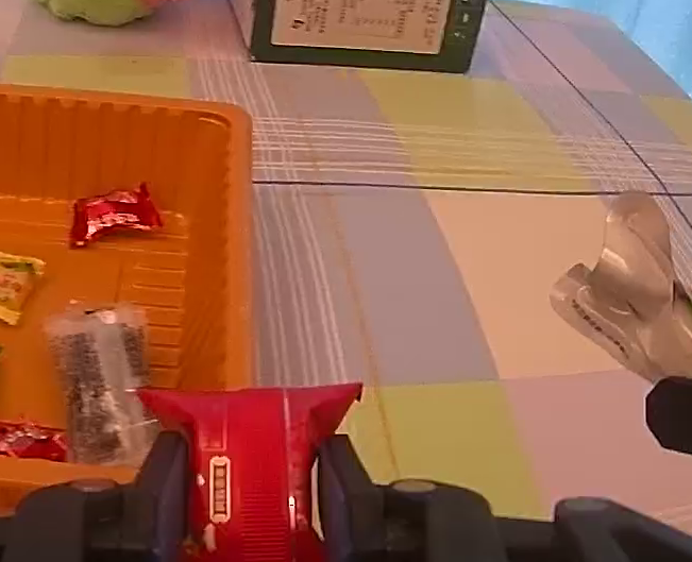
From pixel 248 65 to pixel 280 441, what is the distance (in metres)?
0.543

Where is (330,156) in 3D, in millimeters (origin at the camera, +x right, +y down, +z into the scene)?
(-11, -88, 559)

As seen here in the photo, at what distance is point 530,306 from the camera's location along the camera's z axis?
478mm

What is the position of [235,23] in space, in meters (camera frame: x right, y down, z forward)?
(-0.100, -0.239, 0.705)

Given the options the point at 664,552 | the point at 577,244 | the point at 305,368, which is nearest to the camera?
the point at 664,552

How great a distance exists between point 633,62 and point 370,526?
0.847 meters

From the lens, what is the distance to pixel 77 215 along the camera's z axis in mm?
447

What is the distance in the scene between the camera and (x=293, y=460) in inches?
5.63

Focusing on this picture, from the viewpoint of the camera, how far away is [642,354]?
8.03 inches

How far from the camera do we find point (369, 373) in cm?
41.0

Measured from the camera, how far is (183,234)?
0.464m

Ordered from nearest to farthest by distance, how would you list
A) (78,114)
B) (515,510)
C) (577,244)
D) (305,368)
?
(515,510)
(305,368)
(78,114)
(577,244)

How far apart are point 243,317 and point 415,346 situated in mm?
132

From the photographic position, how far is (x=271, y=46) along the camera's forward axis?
64.3 centimetres

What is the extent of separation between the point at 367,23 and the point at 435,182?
0.595ft

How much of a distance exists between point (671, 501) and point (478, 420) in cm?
11.4

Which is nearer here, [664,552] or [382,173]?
[664,552]

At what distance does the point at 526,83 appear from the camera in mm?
719

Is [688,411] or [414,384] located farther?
[414,384]

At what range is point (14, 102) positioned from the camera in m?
0.429

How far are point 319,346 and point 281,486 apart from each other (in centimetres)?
27.8

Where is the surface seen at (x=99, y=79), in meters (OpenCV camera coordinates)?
(-0.190, -0.158, 0.584)

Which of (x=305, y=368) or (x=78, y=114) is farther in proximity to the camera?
(x=78, y=114)
